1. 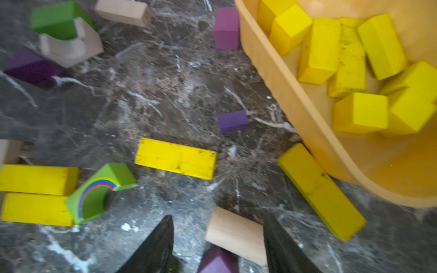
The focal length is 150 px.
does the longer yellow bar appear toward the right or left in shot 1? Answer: left
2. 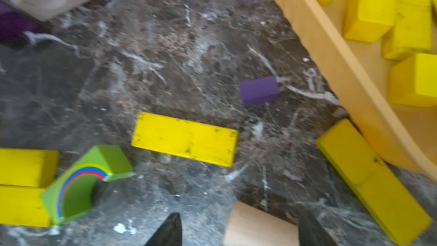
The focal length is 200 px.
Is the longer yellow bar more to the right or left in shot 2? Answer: left
